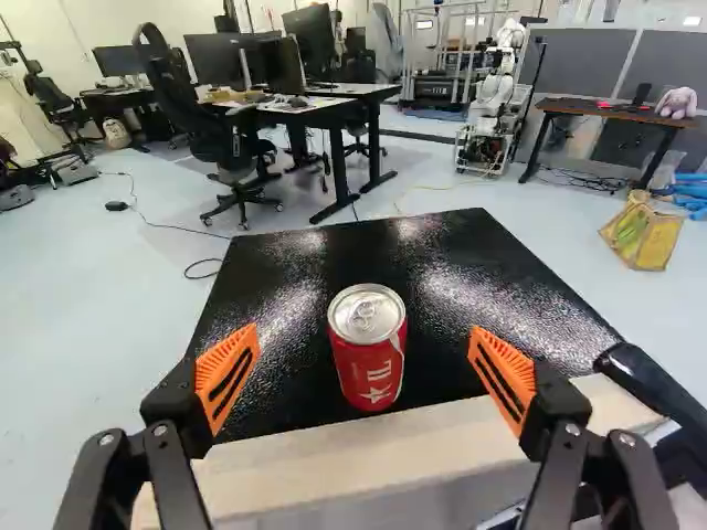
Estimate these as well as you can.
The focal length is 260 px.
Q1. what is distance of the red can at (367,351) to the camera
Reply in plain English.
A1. The camera is separated from the red can at (367,351) by 0.18 m.

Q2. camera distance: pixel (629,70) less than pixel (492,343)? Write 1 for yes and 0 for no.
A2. 0

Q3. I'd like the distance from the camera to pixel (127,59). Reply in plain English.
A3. In this image, the depth of pixel (127,59) is roughly 3.13 m.

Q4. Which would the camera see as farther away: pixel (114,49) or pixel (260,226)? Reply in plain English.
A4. Depth comparison of pixel (114,49) and pixel (260,226): the farther is pixel (114,49).

